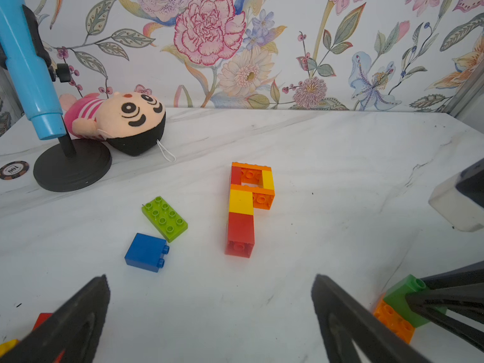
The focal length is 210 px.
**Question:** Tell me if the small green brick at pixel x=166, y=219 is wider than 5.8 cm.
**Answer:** No

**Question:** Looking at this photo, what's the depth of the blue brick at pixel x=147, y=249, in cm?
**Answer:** 24.8

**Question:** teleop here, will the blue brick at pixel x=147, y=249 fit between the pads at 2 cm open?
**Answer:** No

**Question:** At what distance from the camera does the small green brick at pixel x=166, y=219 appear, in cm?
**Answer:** 28.1

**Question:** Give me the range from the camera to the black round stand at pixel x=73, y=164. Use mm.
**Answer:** 336

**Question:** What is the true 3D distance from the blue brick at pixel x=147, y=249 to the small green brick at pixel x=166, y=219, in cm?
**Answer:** 4.4

